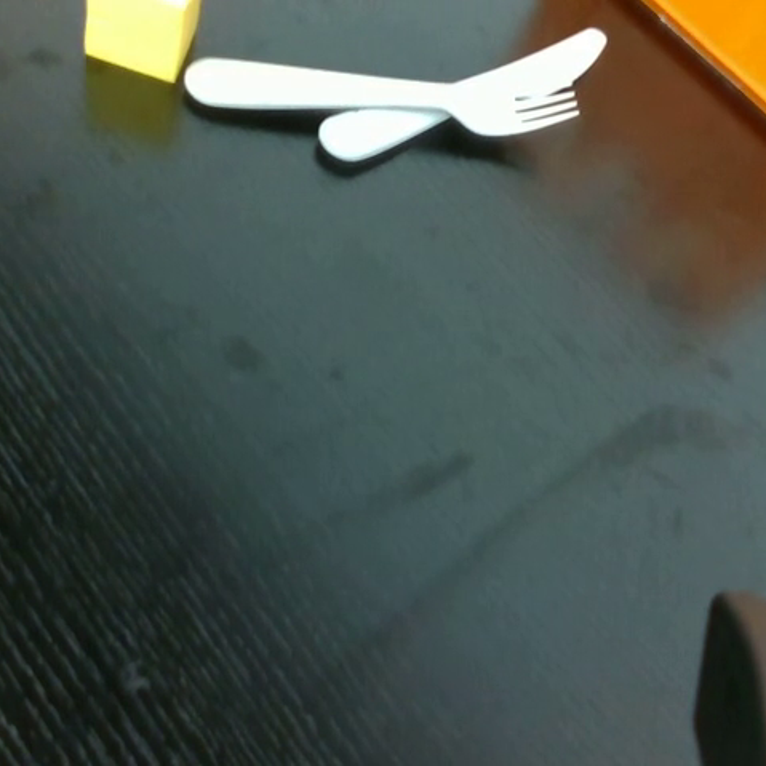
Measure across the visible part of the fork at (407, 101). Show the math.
Physical span ≈ 17.4 cm
Opposite edges: (183, 83), (575, 115)
Apparent span = sqrt((575 - 183)^2 + (115 - 83)^2) = 393 px
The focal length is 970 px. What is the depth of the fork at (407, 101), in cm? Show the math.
Depth = focal length * physical span / apparent span = 970 * 17.4 / 393 = 42.9 cm
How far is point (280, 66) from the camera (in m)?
0.397
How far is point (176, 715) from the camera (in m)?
0.263
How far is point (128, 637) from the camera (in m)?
0.269
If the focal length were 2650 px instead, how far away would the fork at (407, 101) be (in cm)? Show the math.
Depth = focal length * physical span / apparent span = 2650 * 17.4 / 393 = 117.3 cm
